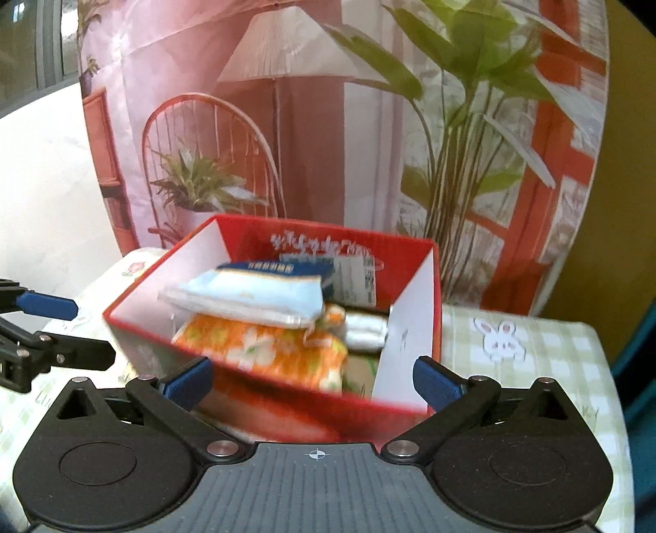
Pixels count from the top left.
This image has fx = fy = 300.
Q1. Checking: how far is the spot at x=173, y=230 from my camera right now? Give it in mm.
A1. 716 millimetres

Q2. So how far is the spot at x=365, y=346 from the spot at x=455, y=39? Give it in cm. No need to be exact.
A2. 43 centimetres

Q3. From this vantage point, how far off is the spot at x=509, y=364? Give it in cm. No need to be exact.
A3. 34 centimetres

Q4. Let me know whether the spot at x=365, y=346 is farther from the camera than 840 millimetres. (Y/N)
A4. N

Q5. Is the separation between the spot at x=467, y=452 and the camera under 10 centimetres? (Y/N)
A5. Y

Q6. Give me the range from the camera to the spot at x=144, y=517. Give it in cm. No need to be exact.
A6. 3 centimetres

